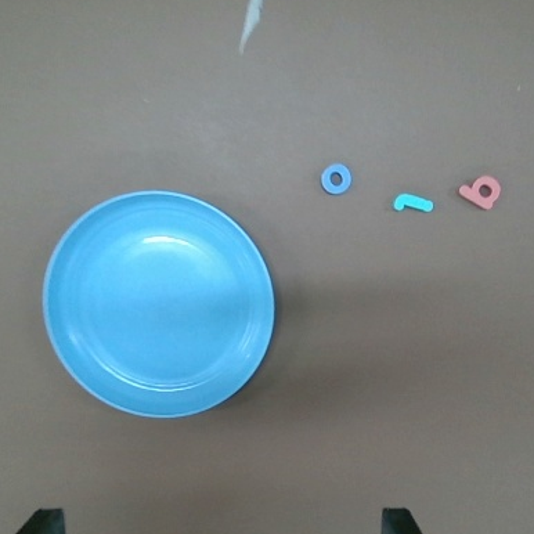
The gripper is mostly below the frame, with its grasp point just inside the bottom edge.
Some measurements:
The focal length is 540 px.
> Is the blue plate near (162, 303) leftward or rightward of the gripper? Tell me briefly.
Left, that's it.
> Along the gripper's forward direction, how far do the fingertips have left to the blue plate near (162, 303)? Give it in millimeters. Tell me briefly.
317 millimeters.
> For pointing straight at the blue plate near (162, 303), is the needed shift up or down in the camera frame? Tell me briefly.
Up, as the camera sees it.
